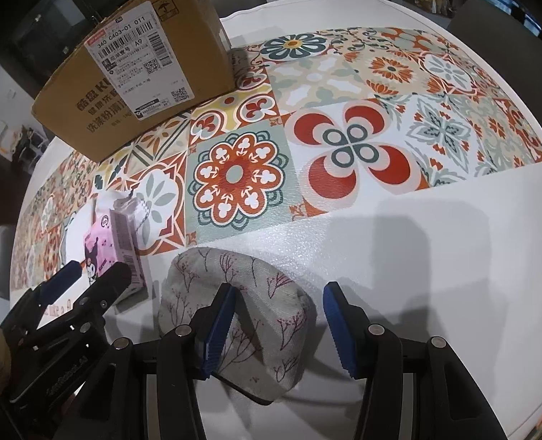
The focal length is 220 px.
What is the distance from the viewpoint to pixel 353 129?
0.155 meters

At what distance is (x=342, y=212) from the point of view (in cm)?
13.5

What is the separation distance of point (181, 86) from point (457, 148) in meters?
0.261

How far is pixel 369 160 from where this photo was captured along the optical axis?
0.469ft

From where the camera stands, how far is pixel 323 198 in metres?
0.142

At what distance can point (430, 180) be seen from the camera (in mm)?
126

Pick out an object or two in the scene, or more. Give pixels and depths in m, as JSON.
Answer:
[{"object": "soft padded cushion", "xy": [239, 298], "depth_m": 0.110}]

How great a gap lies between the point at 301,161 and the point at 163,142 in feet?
0.496

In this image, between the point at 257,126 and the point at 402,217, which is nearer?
the point at 402,217

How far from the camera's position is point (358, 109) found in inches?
6.34

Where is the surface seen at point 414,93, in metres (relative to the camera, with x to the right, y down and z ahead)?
(0.137, -0.126, 0.155)

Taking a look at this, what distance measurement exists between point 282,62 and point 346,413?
326 millimetres

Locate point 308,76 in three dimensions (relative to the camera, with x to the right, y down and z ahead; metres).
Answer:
(0.037, -0.148, 0.191)

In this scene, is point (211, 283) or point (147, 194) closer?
point (211, 283)

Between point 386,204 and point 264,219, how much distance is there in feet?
0.266

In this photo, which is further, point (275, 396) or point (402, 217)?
point (402, 217)

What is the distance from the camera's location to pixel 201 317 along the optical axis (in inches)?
3.32

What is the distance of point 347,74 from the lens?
0.181m
